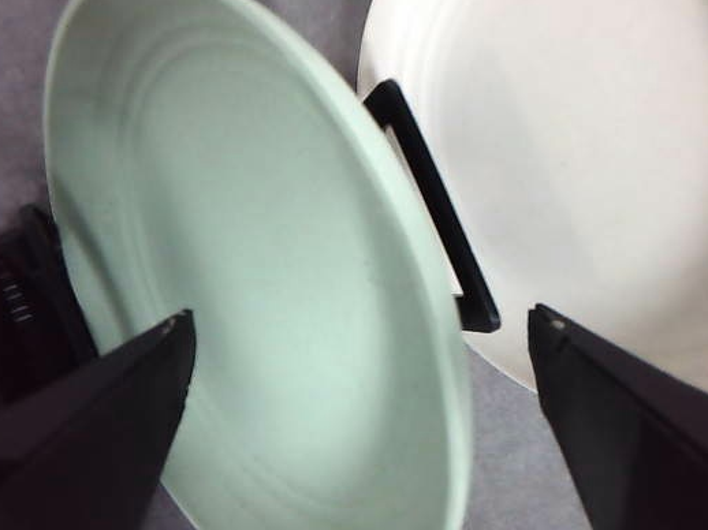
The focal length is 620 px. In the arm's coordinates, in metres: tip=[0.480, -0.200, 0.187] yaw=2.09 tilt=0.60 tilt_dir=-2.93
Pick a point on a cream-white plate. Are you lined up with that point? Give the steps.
Cream-white plate: pixel (599, 120)
Where the gripper would land if lowered straight down: (331, 330)
Error right in the image ≈ 0.099 m
Error up in the image ≈ 0.073 m
Image right, in the arm's axes = (cos(yaw), sin(yaw)) = (cos(2.09), sin(2.09)) = (-0.496, 0.868)
Image up, in the arm's axes = (-sin(yaw), cos(yaw)) = (-0.868, -0.496)
Move = error right × image right + error up × image up = 0.099 × (-0.496, 0.868) + 0.073 × (-0.868, -0.496) = (-0.112, 0.050) m
Target = tip + move = (0.480, -0.200) + (-0.112, 0.050) = (0.368, -0.150) m
Length of the move = √((-0.112)² + 0.050²) = 0.123 m
Lined up (within 0.02 m)? 0.123 ≥ 0.02, so no
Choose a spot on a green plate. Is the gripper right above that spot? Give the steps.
Green plate: pixel (245, 271)
Where the gripper would land if lowered straight down: (331, 330)
Error right in the image ≈ -0.024 m
Error up in the image ≈ 0.021 m
Image right, in the arm's axes = (cos(yaw), sin(yaw)) = (cos(2.09), sin(2.09)) = (-0.496, 0.868)
Image up, in the arm's axes = (-sin(yaw), cos(yaw)) = (-0.868, -0.496)
Move = error right × image right + error up × image up = -0.024 × (-0.496, 0.868) + 0.021 × (-0.868, -0.496) = (-0.006, -0.031) m
Target = tip + move = (0.480, -0.200) + (-0.006, -0.031) = (0.474, -0.231) m
Length of the move = √((-0.006)² + (-0.031)²) = 0.032 m
Lined up (within 0.02 m)? 0.032 ≥ 0.02, so no
